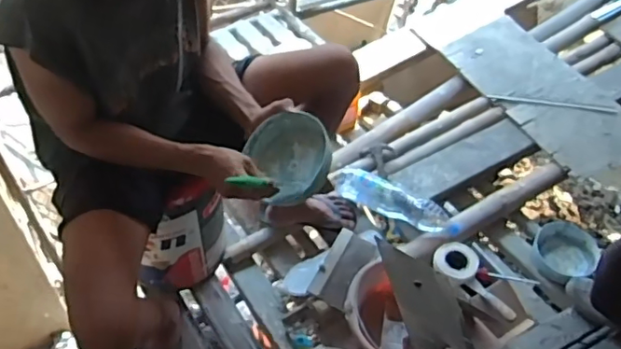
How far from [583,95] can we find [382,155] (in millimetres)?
705

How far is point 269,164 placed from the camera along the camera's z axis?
1.062 meters

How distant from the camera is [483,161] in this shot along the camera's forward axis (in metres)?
1.668

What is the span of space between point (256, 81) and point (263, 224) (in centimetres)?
45.2

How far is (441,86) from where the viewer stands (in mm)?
1845

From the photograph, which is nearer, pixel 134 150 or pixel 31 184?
pixel 134 150

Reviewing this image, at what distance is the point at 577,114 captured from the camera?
1.759 m

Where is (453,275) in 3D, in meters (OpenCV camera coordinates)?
(0.355, 0.251, 1.386)

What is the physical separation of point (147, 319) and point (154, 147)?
34.3 cm

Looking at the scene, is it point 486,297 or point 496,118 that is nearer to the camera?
point 486,297

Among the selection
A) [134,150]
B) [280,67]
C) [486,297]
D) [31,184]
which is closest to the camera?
[134,150]

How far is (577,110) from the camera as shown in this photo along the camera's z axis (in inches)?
69.59

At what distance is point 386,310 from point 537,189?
65.7cm

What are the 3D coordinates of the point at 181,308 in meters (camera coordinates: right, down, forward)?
(-0.322, 0.333, 1.390)

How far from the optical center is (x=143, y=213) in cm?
111.5

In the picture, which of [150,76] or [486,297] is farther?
[486,297]

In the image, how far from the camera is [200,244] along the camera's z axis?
4.294ft

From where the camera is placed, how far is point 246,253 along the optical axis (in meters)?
1.501

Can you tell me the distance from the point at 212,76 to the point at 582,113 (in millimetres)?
1222

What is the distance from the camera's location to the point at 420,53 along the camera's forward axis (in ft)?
6.246

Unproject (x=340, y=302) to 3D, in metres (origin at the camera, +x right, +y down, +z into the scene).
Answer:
(0.074, 0.311, 1.356)

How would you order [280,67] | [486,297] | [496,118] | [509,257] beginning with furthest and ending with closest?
1. [496,118]
2. [509,257]
3. [486,297]
4. [280,67]

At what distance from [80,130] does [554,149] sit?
1.306 meters
